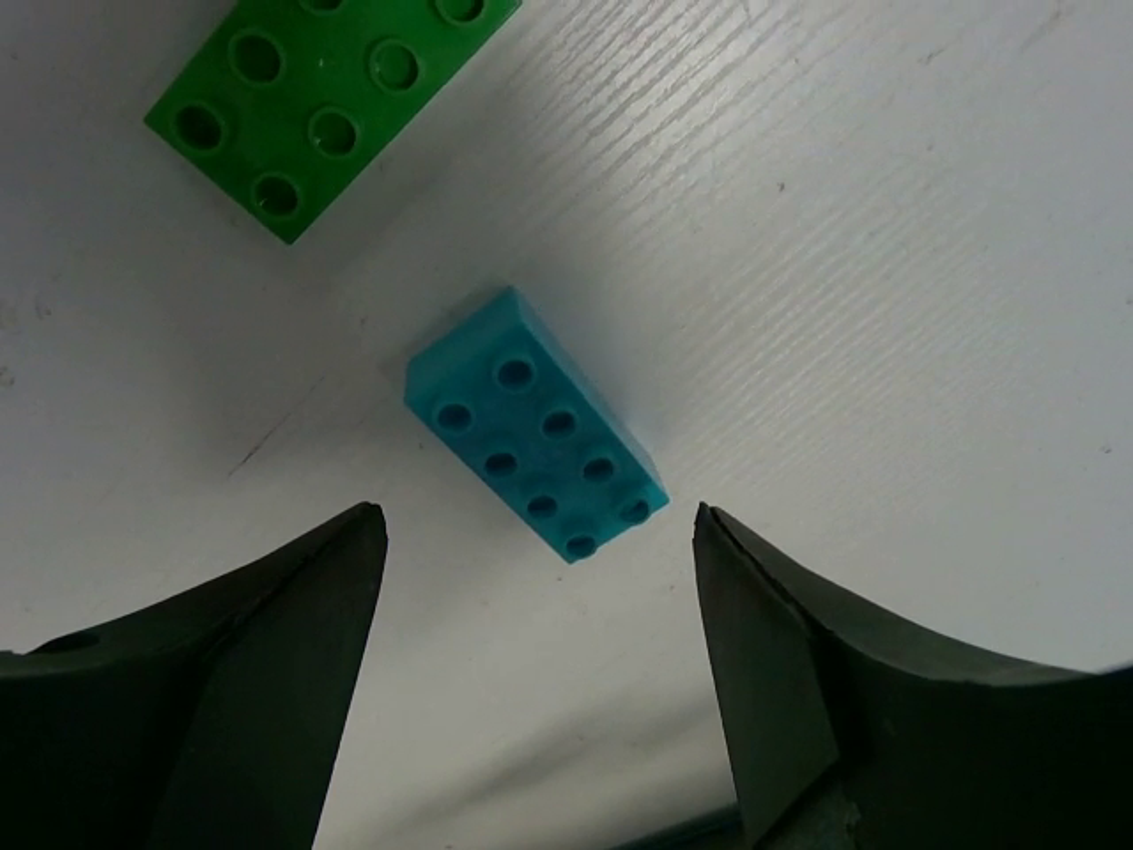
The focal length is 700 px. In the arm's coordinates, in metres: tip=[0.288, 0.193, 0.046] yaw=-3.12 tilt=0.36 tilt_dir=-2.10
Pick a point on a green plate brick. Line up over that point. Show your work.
Green plate brick: pixel (301, 87)
Where the gripper would land: (529, 476)
Gap right in the image ≈ -0.036 m
Gap up in the image ≈ 0.081 m
Image right, in the arm's axes = (cos(yaw), sin(yaw)) = (cos(-3.12), sin(-3.12)) = (-1.000, -0.022)
Image up, in the arm's axes = (-sin(yaw), cos(yaw)) = (0.022, -1.000)
Move = gap right × image right + gap up × image up = -0.036 × (-1.000, -0.022) + 0.081 × (0.022, -1.000) = (0.038, -0.080) m
Target = tip + move = (0.288, 0.193) + (0.038, -0.080) = (0.326, 0.113) m
Distance to move = √(0.038² + (-0.080)²) = 0.089 m
Lined up already (within 0.02 m)? 0.089 ≥ 0.02, so no
